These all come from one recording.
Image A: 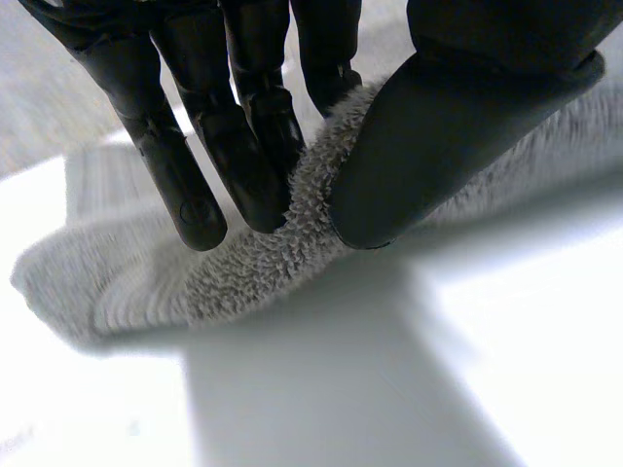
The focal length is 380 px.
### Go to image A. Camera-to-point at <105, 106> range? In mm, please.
599 mm

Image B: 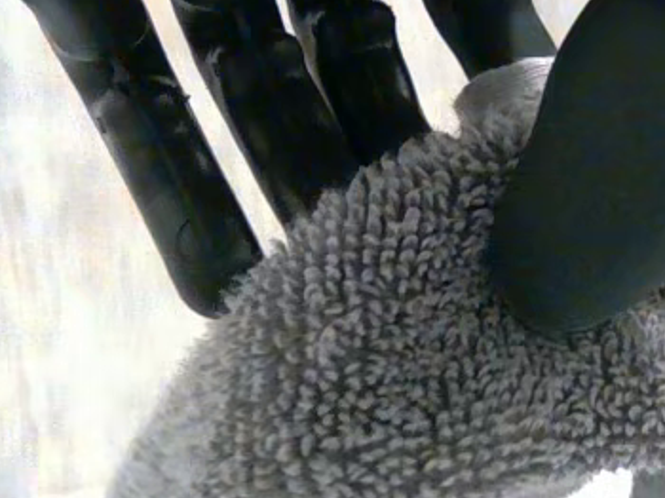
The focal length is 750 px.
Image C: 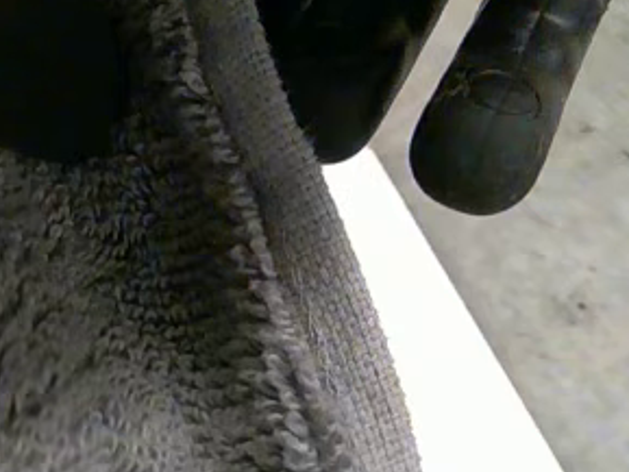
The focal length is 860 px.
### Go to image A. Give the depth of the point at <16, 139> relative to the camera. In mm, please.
578 mm

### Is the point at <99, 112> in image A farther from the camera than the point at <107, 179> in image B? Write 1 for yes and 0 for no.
0

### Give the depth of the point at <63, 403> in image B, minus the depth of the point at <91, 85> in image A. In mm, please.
135 mm

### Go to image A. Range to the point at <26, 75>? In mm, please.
548 mm

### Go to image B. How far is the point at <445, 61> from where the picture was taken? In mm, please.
683 mm

